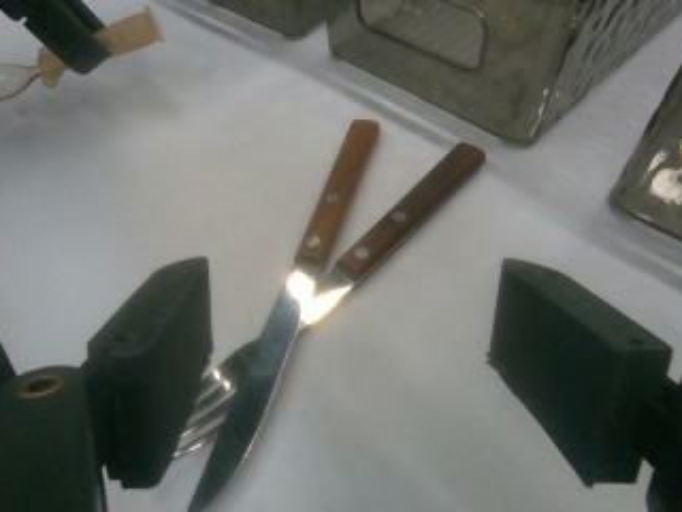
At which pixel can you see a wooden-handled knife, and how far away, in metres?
(307, 265), 0.203 metres

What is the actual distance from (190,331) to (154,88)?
0.892ft

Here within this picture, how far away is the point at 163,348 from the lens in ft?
0.231

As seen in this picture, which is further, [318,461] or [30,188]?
[30,188]

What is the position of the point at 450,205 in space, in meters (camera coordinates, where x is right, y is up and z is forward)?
(0.053, 0.024, 0.228)

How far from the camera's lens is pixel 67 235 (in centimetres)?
23.1

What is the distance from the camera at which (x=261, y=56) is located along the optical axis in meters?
0.318

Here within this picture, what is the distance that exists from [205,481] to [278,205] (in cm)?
13.1

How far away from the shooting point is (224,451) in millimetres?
158

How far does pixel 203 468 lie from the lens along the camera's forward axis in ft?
0.531

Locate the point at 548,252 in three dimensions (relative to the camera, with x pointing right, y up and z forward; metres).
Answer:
(0.091, 0.001, 0.210)

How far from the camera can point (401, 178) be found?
9.48 inches

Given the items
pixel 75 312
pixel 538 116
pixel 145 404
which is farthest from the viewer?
pixel 538 116

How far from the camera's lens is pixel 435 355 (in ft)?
0.604

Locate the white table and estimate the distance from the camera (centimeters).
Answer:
[124,180], 25.3 centimeters

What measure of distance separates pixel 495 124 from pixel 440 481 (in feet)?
0.577

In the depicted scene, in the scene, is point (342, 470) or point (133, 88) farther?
point (133, 88)

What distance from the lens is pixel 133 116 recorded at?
28.7 centimetres

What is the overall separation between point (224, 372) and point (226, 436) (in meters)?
0.027
